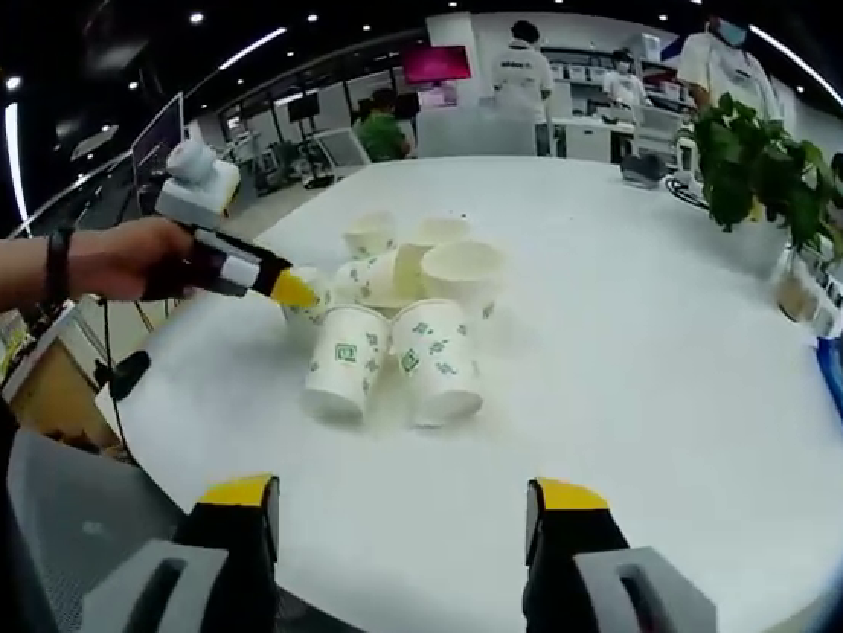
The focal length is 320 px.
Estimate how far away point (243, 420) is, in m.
0.288
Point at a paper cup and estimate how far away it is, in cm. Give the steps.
Position in the image: (354, 339)
Opposite edges: (312, 352), (377, 374)
Span in the image = sqrt((377 - 312)^2 + (374 - 352)^2) = 69 px
Real span: about 5.7 cm
Distance = focal length * real span / span in the image = 320 * 5.7 / 69 = 26.4 cm
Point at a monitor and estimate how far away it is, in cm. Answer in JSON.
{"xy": [427, 63], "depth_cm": 210.2}
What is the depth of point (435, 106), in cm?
244.6
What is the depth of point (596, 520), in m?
0.064
